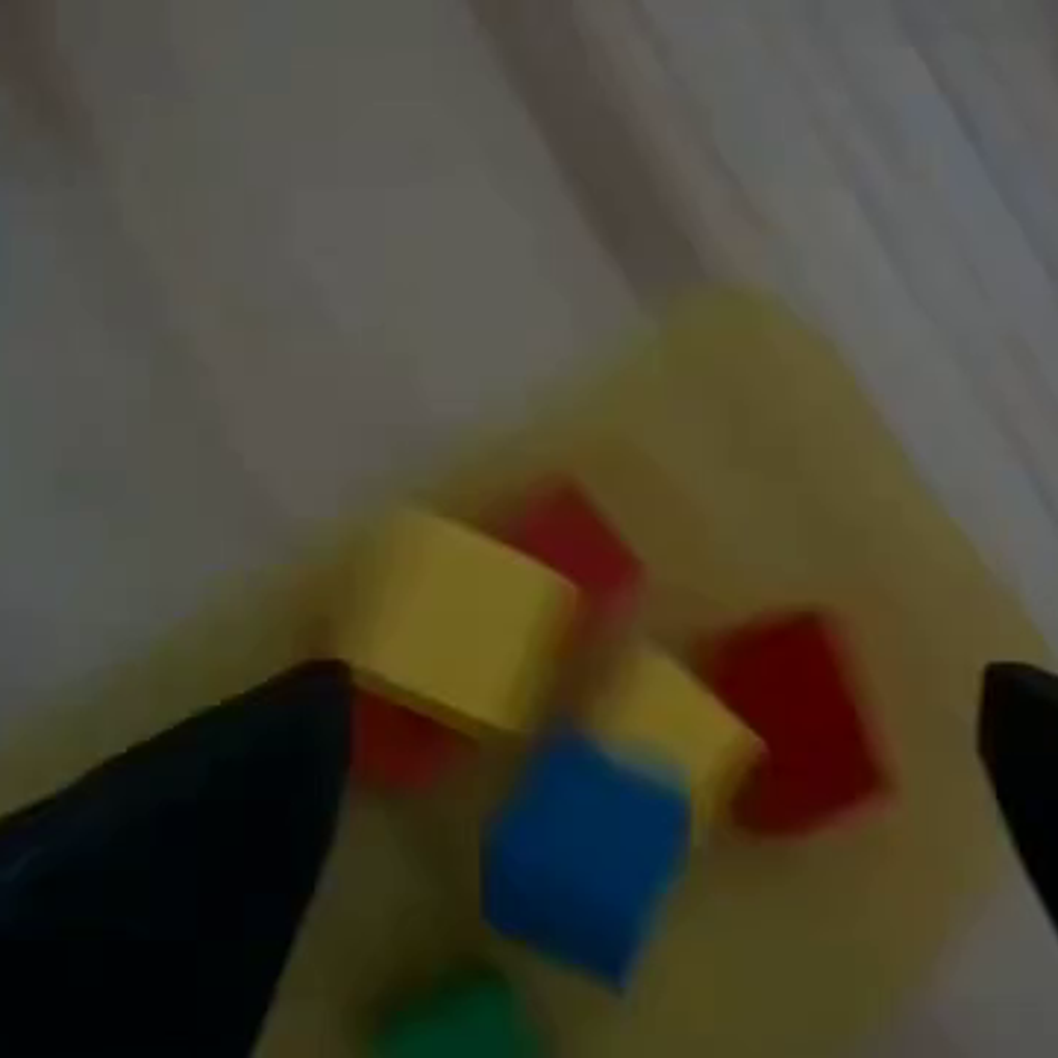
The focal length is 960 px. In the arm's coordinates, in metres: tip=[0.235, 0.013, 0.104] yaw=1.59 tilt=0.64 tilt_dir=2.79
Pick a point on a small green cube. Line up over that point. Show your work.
Small green cube: at (459, 1015)
Spot straight below the gripper: (539, 718)
Gap right in the picture ≈ -0.009 m
Gap up in the picture ≈ -0.055 m
Picture right, in the arm's axes = (cos(yaw), sin(yaw)) = (cos(1.59), sin(1.59)) = (-0.019, 1.000)
Picture up, in the arm's axes = (-sin(yaw), cos(yaw)) = (-1.000, -0.019)
Move = gap right × picture right + gap up × picture up = -0.009 × (-0.019, 1.000) + (-0.055) × (-1.000, -0.019) = (0.055, -0.008) m
Target = tip + move = (0.235, 0.013) + (0.055, -0.008) = (0.290, 0.005) m
Length of the move = √(0.055² + (-0.008)²) = 0.056 m
Lined up before the move (within 0.02 m)? 0.056 ≥ 0.02, so no
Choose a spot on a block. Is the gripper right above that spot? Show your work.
Block: at (589, 833)
Spot straight below the gripper: (539, 718)
Gap right in the picture ≈ 0.012 m
Gap up in the picture ≈ -0.020 m
Picture right, in the arm's axes = (cos(yaw), sin(yaw)) = (cos(1.59), sin(1.59)) = (-0.019, 1.000)
Picture up, in the arm's axes = (-sin(yaw), cos(yaw)) = (-1.000, -0.019)
Move = gap right × picture right + gap up × picture up = 0.012 × (-0.019, 1.000) + (-0.020) × (-1.000, -0.019) = (0.020, 0.012) m
Target = tip + move = (0.235, 0.013) + (0.020, 0.012) = (0.255, 0.025) m
Length of the move = √(0.020² + 0.012²) = 0.023 m
Lined up (within 0.02 m)? 0.023 ≥ 0.02, so no
